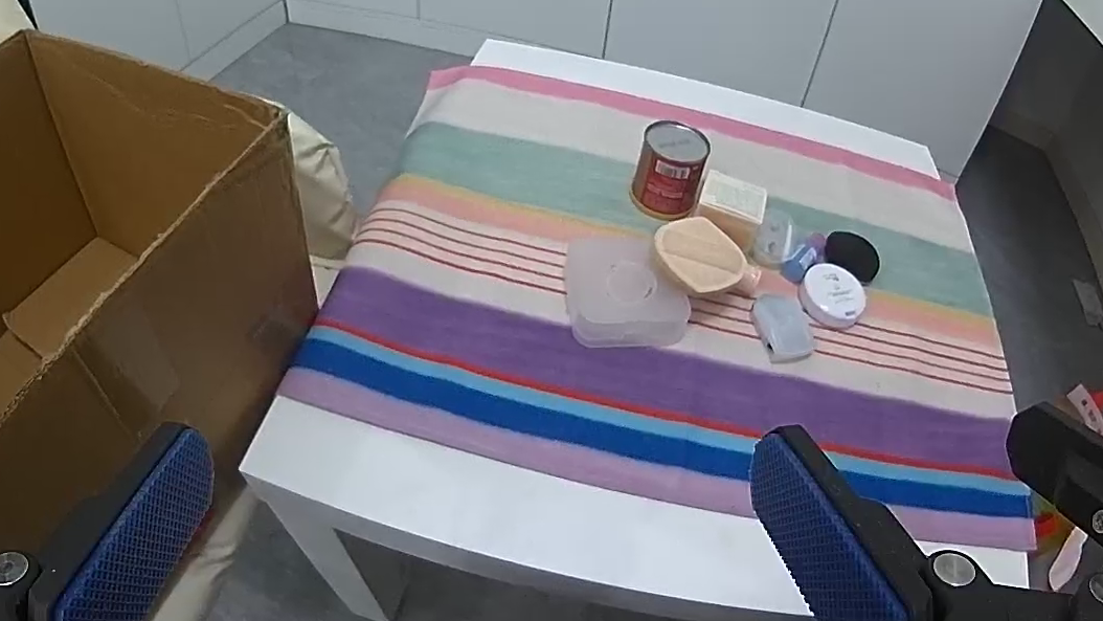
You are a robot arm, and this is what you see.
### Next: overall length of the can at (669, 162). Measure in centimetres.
8.0

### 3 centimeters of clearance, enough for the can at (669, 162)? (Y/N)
N

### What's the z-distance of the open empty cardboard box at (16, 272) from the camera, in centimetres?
44.3

